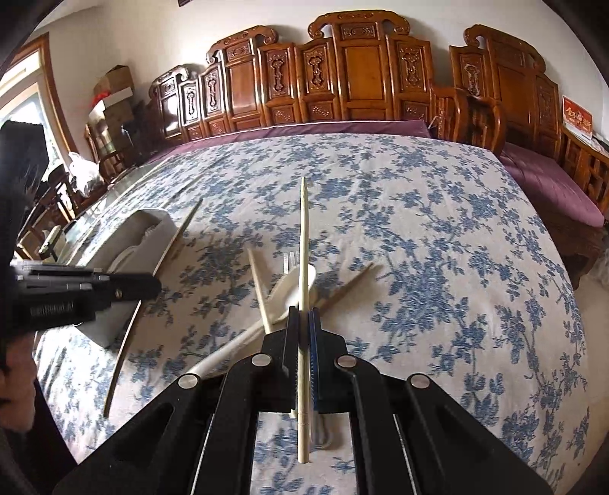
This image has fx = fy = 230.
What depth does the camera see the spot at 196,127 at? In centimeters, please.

Approx. 135.3 centimeters

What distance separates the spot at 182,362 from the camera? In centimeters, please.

Approx. 18.5 centimeters

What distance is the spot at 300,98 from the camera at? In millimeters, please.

Approx. 1045 millimeters

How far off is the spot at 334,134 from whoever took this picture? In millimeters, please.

Approx. 538 millimeters

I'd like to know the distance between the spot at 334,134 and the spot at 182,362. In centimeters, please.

Approx. 57.6 centimeters

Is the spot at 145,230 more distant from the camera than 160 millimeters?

Yes

